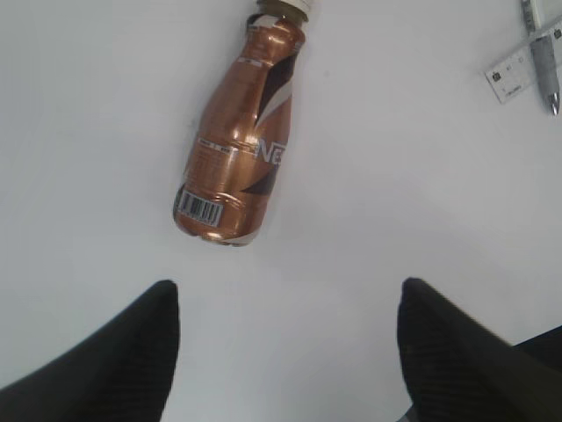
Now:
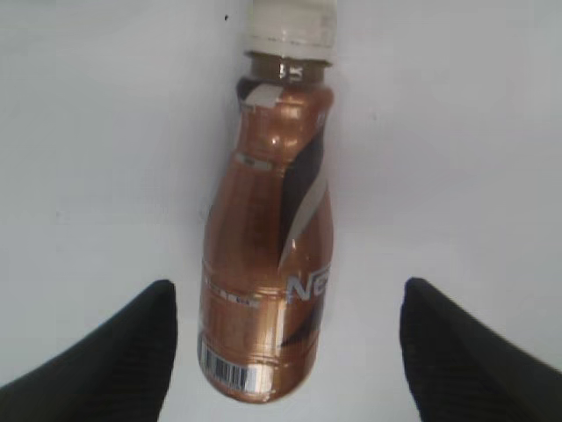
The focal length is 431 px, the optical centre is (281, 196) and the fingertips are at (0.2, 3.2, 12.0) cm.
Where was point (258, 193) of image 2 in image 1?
[249, 79]
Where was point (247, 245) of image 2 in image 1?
[236, 110]
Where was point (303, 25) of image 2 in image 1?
out of view
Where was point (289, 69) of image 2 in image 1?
[282, 14]
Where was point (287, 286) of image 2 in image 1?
[257, 144]
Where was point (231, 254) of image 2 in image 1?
[224, 115]
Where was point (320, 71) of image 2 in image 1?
[301, 21]
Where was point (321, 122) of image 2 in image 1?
[296, 49]
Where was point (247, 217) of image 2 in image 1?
[239, 93]
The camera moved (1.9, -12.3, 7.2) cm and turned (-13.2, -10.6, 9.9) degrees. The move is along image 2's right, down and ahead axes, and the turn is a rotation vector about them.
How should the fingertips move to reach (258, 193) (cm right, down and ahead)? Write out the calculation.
Same point in image 1: (249, 79)
Lens distortion: small
Without the rotation = (249, 79) rotated by (13.2, 10.6, -9.9) degrees = (299, -35)
Disparity in y = -35 - 193 = -228 px
Pixels from centre = -35 - 196 = -231 px
Depth = (focal length × move down - pixels from centre × move ahead) / disparity = (431 × (-12.3) - (-231) × 7.2) / (-228) = (-5301.3 - (-1663.2)) / (-228) = -3638.1 / (-228) = 16.0 cm
Right of the camera = (x - centre x) × depth / focal length = (258 - 281) × 16.0 / 431 = -0.9 cm
Down from the camera = (y - centre y) × depth / focal length = (193 - 196) × 16.0 / 431 = -0.1 cm
From the fingertips = (right, down, depth) - fingertips = (-0.9, -0.1, 16.0) - (0.2, 3.2, 12.0) = (-1.1, -3.3, 4.0) cm
Between the fingers? no
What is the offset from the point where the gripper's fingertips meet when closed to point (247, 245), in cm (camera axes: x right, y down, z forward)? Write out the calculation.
Same point in image 1: (236, 110)
Lens distortion: small
Without the rotation = (236, 110) rotated by (13.2, 10.6, -9.9) degrees = (291, 4)
Disparity in y = 4 - 245 = -241 px
Pixels from centre = 4 - 196 = -192 px
Depth = (focal length × move down - pixels from centre × move ahead) / disparity = (431 × (-12.3) - (-192) × 7.2) / (-241) = (-5301.3 - (-1382.4)) / (-241) = -3918.9 / (-241) = 16.3 cm
Right of the camera = (x - centre x) × depth / focal length = (247 - 281) × 16.3 / 431 = -1.3 cm
Down from the camera = (y - centre y) × depth / focal length = (245 - 196) × 16.3 / 431 = 1.9 cm
From the fingertips = (right, down, depth) - fingertips = (-1.3, 1.9, 16.3) - (0.2, 3.2, 12.0) = (-1.5, -1.3, 4.3) cm
Between the fingers? no
